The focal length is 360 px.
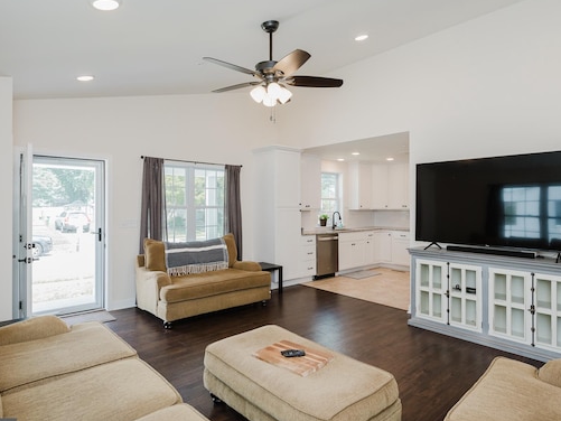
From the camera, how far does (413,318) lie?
4384 millimetres

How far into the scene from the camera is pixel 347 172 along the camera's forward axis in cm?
840

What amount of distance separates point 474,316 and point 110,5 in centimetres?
432

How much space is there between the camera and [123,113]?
5.28 metres

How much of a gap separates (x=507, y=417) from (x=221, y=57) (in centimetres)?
395

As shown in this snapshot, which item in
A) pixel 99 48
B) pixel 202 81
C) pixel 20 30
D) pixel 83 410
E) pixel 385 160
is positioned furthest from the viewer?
pixel 385 160

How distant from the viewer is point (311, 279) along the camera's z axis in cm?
695

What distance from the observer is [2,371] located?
86.8 inches

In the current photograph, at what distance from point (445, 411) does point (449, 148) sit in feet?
9.99

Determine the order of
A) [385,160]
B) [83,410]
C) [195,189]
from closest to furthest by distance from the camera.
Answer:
[83,410] < [195,189] < [385,160]

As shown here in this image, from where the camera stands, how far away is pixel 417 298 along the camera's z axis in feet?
14.3

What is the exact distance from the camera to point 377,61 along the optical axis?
204 inches

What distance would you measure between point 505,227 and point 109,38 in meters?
4.17

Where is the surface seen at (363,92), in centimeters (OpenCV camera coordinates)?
(125, -178, 539)

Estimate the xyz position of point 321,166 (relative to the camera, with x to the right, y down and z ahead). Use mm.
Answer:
(914, -969, 7911)

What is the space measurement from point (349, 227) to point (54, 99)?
5.96 m

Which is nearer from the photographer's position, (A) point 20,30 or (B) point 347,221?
(A) point 20,30

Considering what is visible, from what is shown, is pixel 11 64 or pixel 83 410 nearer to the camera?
pixel 83 410

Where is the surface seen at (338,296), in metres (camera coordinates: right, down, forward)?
(0.94, 1.37, 5.83)

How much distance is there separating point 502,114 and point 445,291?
82.7 inches

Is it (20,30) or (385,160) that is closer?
(20,30)

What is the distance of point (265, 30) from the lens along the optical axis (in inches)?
133

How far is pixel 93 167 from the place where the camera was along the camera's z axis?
518 centimetres
